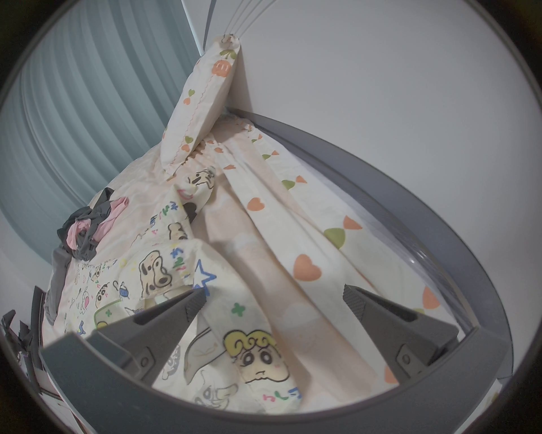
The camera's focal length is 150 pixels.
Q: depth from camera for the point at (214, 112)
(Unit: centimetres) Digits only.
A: 34.6
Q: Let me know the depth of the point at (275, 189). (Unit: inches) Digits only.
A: 8.1
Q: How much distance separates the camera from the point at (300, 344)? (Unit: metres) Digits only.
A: 0.078
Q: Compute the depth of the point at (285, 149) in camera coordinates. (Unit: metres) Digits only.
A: 0.268
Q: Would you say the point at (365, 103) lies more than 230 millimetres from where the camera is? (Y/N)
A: N
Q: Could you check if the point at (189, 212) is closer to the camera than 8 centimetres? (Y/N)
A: N
